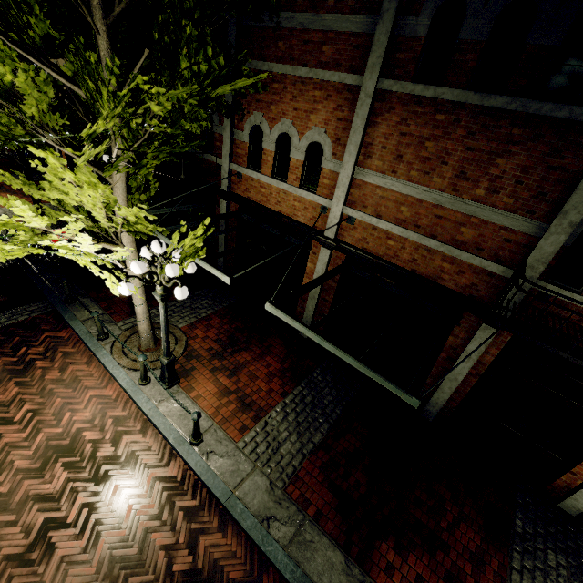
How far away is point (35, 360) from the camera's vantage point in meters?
7.04

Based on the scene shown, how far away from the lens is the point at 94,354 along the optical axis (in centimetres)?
739

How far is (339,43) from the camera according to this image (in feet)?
19.4

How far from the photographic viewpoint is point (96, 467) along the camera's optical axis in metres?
5.41

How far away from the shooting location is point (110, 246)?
5992 millimetres

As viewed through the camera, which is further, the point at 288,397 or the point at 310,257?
the point at 310,257

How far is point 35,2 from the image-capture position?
15.8 ft

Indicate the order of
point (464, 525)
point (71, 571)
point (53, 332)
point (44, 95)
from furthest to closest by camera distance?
point (53, 332) > point (464, 525) > point (44, 95) > point (71, 571)

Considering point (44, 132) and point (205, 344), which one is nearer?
point (44, 132)

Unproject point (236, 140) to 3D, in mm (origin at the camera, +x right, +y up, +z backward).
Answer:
(-1592, 4356, -8422)

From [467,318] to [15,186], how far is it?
28.9 ft

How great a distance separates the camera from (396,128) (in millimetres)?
5789

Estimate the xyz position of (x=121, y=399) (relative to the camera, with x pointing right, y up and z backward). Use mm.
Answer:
(-3843, -2442, -6594)

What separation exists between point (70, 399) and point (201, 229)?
4852 millimetres

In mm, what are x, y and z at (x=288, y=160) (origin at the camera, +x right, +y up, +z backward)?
(-85, 3489, -7781)

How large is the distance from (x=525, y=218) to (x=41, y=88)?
814 cm

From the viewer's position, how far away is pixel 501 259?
5453 mm

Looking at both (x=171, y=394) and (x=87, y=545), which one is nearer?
(x=87, y=545)

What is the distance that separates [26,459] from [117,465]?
5.21 feet

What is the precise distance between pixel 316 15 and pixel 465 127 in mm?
3847

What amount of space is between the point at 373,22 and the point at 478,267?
502 centimetres

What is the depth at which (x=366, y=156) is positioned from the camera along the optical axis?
632 cm

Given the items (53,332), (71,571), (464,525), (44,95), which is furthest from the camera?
(53,332)
